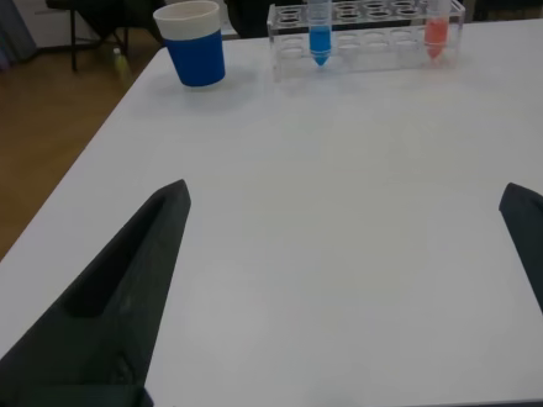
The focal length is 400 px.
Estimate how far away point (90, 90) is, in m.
2.271
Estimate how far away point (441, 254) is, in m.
0.287
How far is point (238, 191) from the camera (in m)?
0.355
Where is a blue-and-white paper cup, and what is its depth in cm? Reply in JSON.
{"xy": [188, 20], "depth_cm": 44.3}
